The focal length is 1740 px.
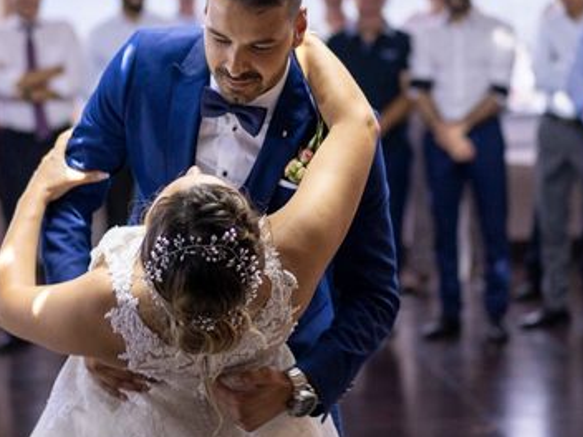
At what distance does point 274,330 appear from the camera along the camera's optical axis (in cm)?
220

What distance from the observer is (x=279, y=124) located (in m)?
2.37

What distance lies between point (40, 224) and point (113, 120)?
0.60 ft

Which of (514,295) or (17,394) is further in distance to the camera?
(514,295)

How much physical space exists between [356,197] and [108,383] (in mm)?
405

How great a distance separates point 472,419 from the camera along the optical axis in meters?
5.64

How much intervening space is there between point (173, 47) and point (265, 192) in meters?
0.26

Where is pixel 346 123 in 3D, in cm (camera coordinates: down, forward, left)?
(-13, 232, -7)

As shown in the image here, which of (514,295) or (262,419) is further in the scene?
(514,295)

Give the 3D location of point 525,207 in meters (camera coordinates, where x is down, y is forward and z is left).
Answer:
(-0.06, 9.18, -1.23)

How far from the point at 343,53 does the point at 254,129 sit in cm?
518

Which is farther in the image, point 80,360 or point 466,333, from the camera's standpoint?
point 466,333

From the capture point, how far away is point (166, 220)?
6.79 ft

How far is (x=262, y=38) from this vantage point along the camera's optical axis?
7.17ft

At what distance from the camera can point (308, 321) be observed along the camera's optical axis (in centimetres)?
246

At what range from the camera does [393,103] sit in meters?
7.52

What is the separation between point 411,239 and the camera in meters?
8.52

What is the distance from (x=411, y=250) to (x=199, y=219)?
6413 mm

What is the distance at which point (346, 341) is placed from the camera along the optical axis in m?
2.39

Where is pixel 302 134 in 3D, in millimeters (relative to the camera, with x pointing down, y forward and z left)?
(-114, 2373, -15)

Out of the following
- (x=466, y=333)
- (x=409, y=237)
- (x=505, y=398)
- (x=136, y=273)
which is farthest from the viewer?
(x=409, y=237)

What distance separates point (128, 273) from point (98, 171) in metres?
0.38

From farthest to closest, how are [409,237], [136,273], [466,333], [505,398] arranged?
1. [409,237]
2. [466,333]
3. [505,398]
4. [136,273]
